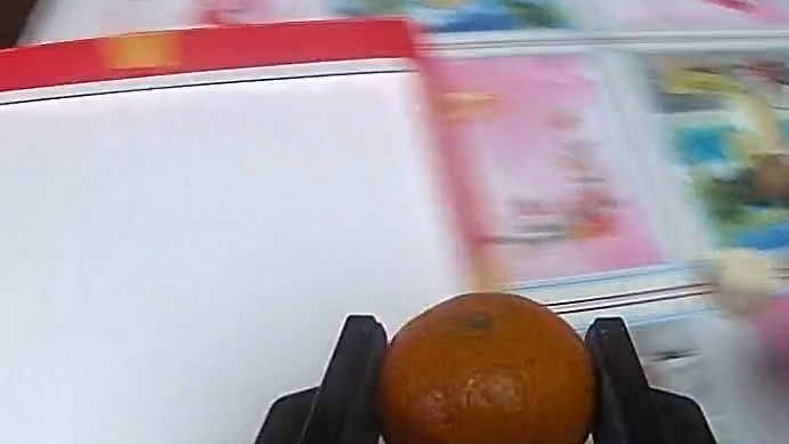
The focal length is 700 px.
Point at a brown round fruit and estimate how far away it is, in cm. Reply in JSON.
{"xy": [482, 382], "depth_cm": 10.3}
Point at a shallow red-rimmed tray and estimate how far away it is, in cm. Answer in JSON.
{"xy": [71, 265], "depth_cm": 21.7}
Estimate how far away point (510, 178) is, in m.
0.282
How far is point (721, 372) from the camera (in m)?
0.226
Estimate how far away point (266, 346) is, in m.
0.211
